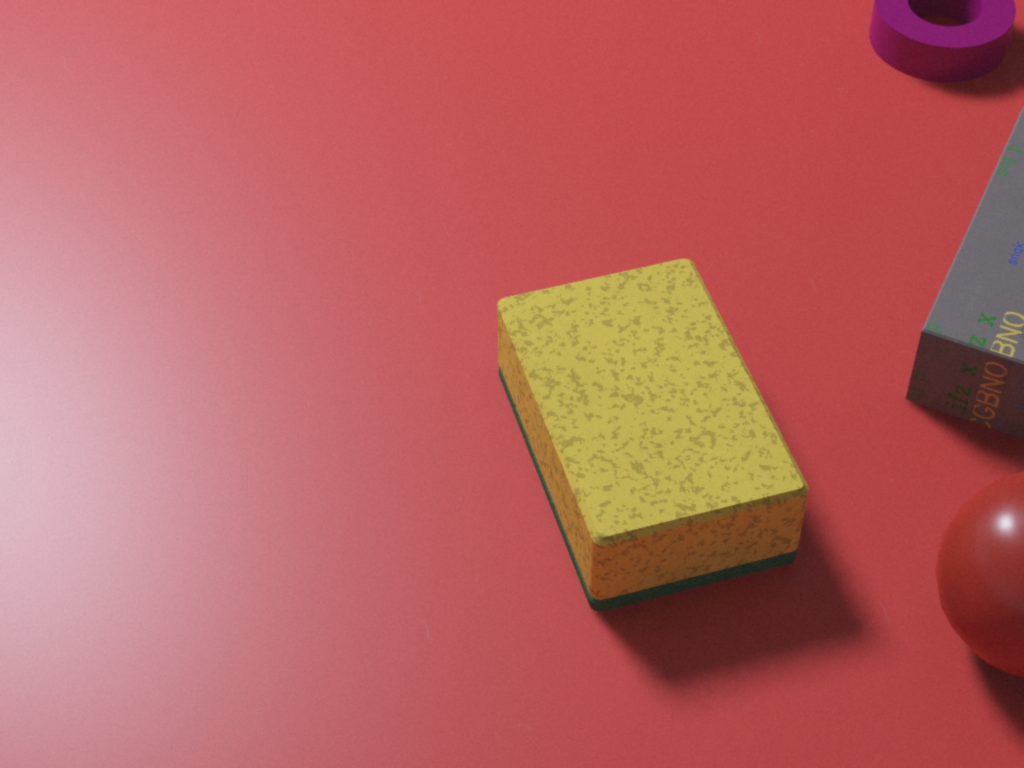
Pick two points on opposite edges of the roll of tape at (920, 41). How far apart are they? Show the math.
Physical size ≈ 5.8 cm
Edges: (870, 41), (1008, 41)
Size in the image = 1008 - 870 = 138 px
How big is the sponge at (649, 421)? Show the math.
Physical size ≈ 11.8 cm
Edges: (593, 278), (712, 582)
Size in the image = sqrt((712 - 593)^2 + (582 - 278)^2) = 326 px
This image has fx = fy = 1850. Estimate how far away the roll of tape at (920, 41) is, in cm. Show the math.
Depth = focal length * physical size / size in the image = 1850 * 5.8 / 138 = 77.8 cm
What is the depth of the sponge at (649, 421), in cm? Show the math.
Depth = focal length * physical size / size in the image = 1850 * 11.8 / 326 = 67.0 cm
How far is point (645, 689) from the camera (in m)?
0.597
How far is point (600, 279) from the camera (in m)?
0.662
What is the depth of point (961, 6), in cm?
81.6
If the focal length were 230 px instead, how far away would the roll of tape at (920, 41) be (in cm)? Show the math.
Depth = focal length * physical size / size in the image = 230 * 5.8 / 138 = 9.7 cm
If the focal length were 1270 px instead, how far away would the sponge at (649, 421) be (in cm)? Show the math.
Depth = focal length * physical size / size in the image = 1270 * 11.8 / 326 = 46.0 cm
